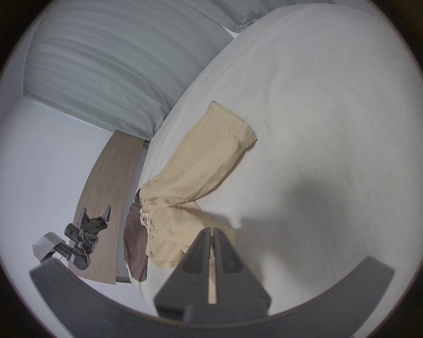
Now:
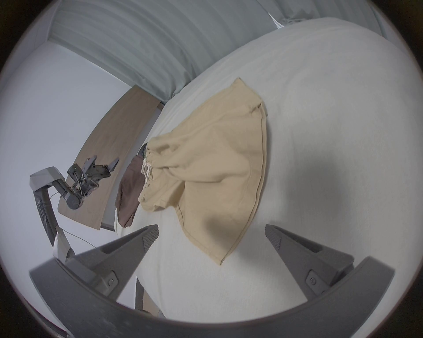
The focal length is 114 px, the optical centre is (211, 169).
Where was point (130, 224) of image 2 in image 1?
[145, 279]
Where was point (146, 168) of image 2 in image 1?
[145, 218]
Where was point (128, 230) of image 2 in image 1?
[145, 285]
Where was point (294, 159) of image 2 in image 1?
[306, 191]
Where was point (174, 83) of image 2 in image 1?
[153, 119]
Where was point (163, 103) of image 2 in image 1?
[148, 141]
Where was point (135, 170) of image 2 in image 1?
[135, 220]
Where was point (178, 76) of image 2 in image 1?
[155, 112]
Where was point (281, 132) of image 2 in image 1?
[280, 159]
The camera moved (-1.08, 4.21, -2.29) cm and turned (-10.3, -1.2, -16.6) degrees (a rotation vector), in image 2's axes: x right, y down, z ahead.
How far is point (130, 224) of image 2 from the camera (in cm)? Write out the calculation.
In image 1: (145, 279)
Lens distortion: too large to triangulate
Depth by eye ~ 39.1 cm
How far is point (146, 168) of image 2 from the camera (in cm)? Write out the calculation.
In image 1: (145, 218)
Lens distortion: too large to triangulate
Depth by eye ~ 41.2 cm
